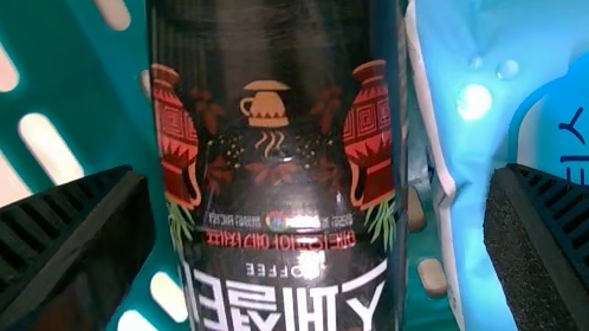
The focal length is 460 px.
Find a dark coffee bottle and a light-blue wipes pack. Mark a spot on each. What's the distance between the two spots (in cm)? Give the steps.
Dark coffee bottle: pixel (274, 132), depth ≈ 9.9 cm
Light-blue wipes pack: pixel (471, 39), depth ≈ 11.2 cm
Offset across the image ≈ 5.1 cm
Depth offset = 11.2 − 9.9 = 1.3 cm
Total distance = √(offset across the image² + depth offset²) = √(5.1² + 1.3²) = 5.3 cm
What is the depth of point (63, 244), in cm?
8.5
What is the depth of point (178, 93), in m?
0.100
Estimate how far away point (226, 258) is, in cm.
10.9
